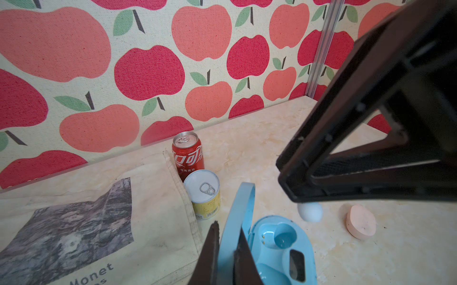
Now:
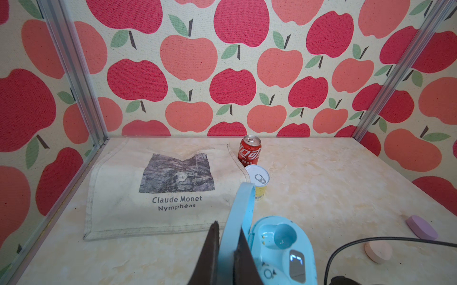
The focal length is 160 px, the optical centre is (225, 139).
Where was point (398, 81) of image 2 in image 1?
[335, 22]
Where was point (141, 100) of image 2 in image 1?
[7, 130]
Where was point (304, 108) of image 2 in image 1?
[249, 77]
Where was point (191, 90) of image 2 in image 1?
[87, 94]
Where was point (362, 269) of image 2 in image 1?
[351, 256]
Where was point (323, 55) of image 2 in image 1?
[252, 7]
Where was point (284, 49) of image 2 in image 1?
[201, 6]
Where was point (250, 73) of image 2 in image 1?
[167, 49]
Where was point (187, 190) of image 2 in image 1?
[82, 264]
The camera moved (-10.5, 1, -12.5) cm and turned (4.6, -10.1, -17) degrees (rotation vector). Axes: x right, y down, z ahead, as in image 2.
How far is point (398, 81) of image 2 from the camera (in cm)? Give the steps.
In image 1: (335, 22)
Lens distortion: small, but non-square pixels can throw off triangulation
Depth by eye ≈ 69.3 cm
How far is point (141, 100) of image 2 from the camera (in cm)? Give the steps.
In image 1: (7, 130)
Lens distortion: small
Without the rotation = (7, 130) rotated by (-4.6, 10.1, 17) degrees = (82, 96)
Shift in x = 82 − 141 = -59 px
Pixels from centre = 82 − 225 = -143 px
Depth = (focal length × move right − pixels from centre × move ahead) / shift = (160 × (-10.5) − (-143) × (-12.5)) / (-59) = (-1680 − 1787.5) / (-59) = -3467.5 / (-59) = 58.8 cm
